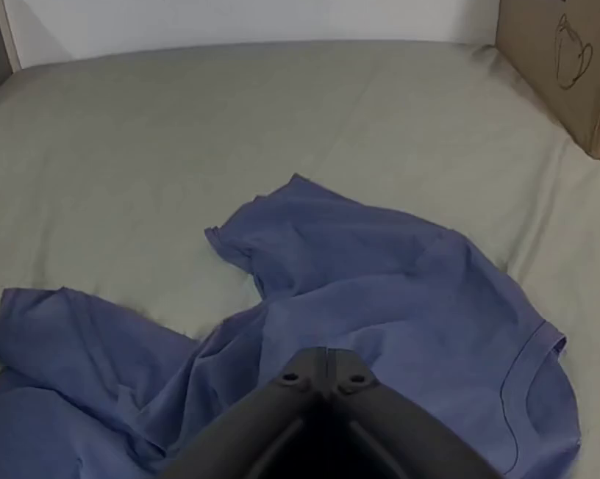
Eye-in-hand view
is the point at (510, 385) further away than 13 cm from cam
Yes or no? Yes.
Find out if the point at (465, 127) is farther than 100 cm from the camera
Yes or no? No.
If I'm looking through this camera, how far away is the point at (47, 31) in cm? 108.6 cm.
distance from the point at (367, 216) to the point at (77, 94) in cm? 76.9 cm.
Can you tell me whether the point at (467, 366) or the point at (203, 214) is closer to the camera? The point at (467, 366).
